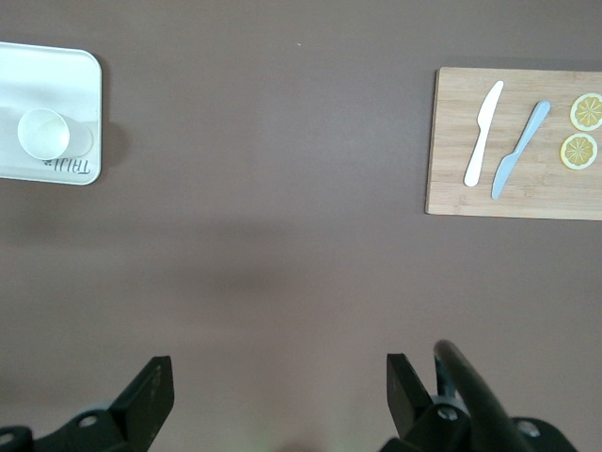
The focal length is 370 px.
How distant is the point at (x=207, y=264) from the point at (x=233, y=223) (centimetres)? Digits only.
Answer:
8.8
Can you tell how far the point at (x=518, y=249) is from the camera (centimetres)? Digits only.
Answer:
63.9
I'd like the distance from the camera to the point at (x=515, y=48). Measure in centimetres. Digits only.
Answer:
59.1
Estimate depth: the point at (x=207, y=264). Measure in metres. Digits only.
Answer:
0.651
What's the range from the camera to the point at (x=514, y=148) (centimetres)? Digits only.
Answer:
60.3
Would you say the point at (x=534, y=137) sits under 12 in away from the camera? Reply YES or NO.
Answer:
NO
